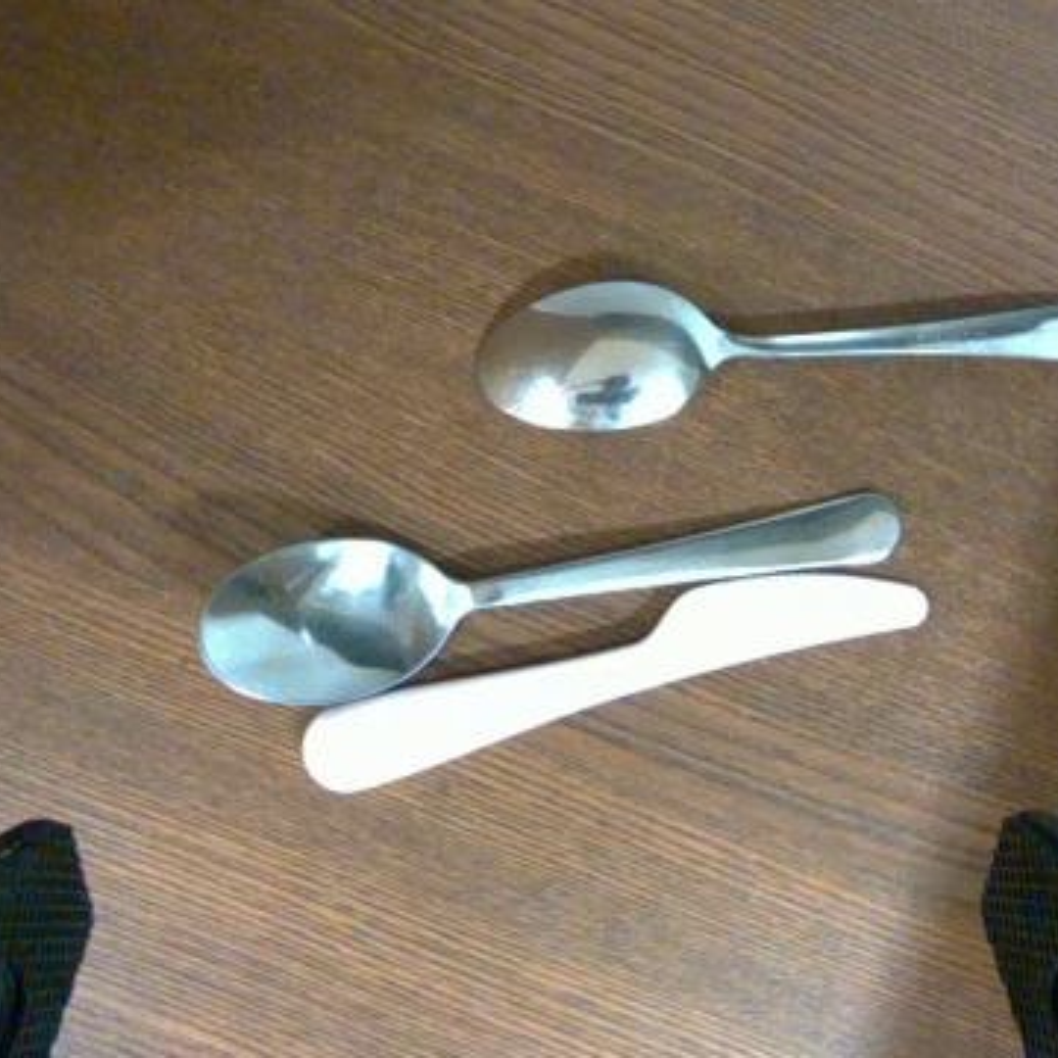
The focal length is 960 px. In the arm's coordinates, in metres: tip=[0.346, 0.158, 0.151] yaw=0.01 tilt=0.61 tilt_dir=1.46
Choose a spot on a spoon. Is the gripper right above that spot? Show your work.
Spoon: at (595, 362)
Where the gripper would land: (491, 749)
Error right in the picture ~ 0.027 m
Error up in the picture ~ 0.106 m
Picture right, in the arm's axes = (cos(yaw), sin(yaw)) = (cos(0.01), sin(0.01)) = (1.000, 0.010)
Picture up, in the arm's axes = (-sin(yaw), cos(yaw)) = (-0.010, 1.000)
Move = error right * picture right + error up * picture up = 0.027 * (1.000, 0.010) + 0.106 * (-0.010, 1.000) = (0.026, 0.106) m
Target = tip + move = (0.346, 0.158) + (0.026, 0.106) = (0.372, 0.264) m
Length of the move = sqrt(0.026**2 + 0.106**2) = 0.109 m
Lined up (within 0.02 m)? 0.109 >= 0.02, so no
